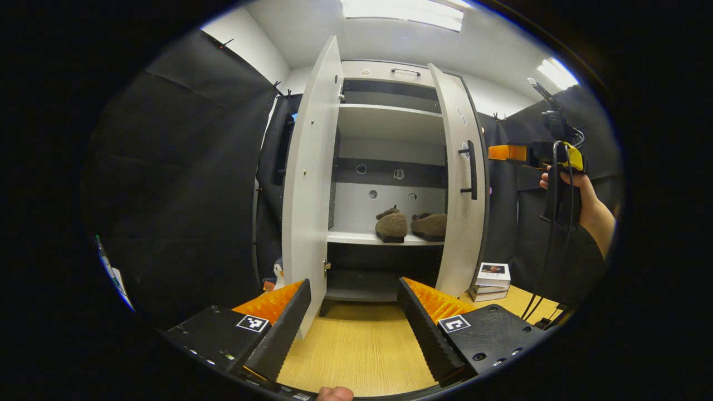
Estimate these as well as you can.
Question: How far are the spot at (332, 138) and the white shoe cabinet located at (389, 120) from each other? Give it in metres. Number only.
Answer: 0.255

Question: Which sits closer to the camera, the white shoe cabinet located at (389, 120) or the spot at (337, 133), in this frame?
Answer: white shoe cabinet located at (389, 120)

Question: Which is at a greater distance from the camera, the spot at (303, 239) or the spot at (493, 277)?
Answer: spot at (493, 277)

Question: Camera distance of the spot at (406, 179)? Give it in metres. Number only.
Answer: 0.745

